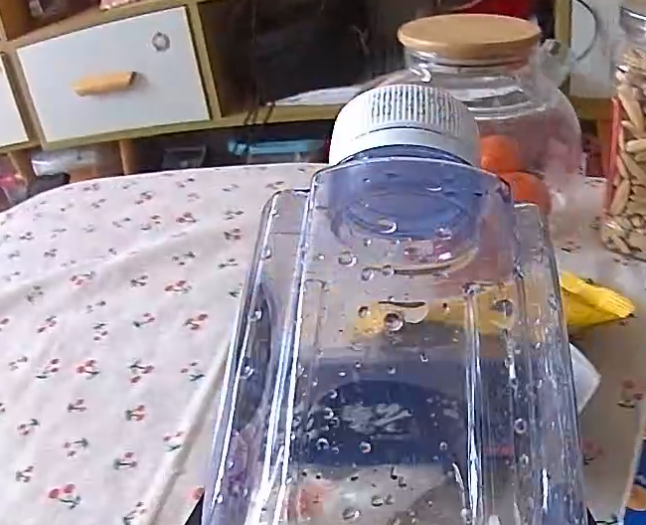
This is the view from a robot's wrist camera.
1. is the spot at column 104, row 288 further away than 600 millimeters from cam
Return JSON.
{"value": false}
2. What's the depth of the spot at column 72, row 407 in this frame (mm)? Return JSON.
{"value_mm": 306}
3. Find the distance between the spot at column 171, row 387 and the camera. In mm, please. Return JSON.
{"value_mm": 306}
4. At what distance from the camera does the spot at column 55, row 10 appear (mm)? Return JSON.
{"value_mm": 1022}
